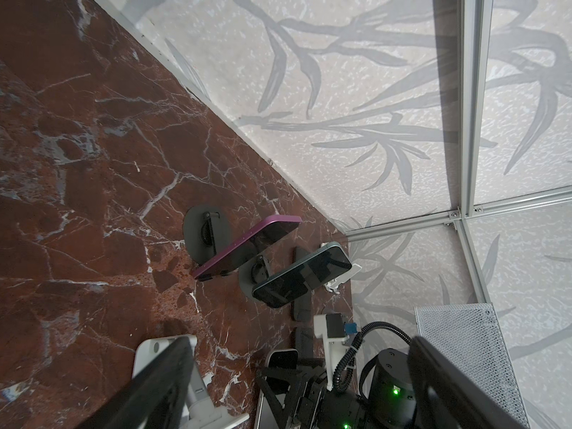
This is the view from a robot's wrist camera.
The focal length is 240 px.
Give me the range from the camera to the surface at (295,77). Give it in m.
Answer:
0.403m
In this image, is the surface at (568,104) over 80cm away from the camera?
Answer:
No
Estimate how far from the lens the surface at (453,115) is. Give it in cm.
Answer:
44.7cm
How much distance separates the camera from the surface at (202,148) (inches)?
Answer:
15.0in
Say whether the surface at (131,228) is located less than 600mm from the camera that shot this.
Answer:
Yes
